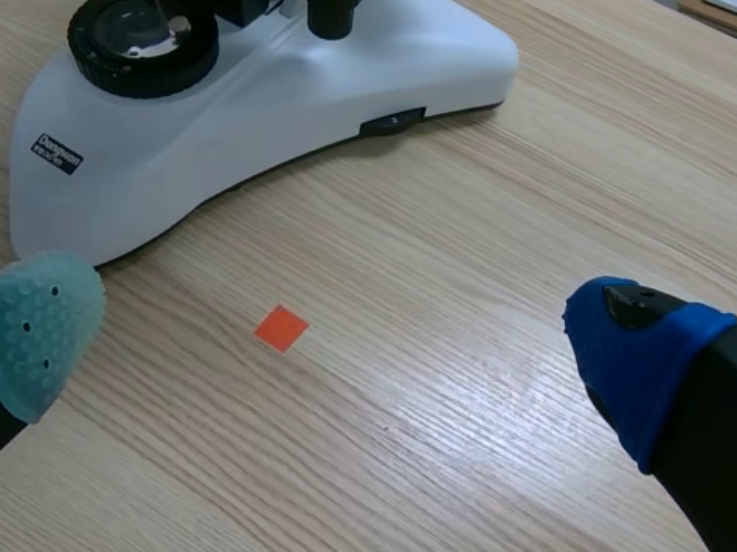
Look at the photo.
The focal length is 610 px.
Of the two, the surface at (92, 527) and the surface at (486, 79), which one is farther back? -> surface at (486, 79)
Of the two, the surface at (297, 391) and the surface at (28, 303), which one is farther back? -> surface at (297, 391)
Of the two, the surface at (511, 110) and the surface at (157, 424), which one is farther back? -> surface at (511, 110)
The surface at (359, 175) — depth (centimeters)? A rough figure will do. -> 35
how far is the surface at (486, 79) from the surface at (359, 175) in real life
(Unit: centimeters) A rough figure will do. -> 10
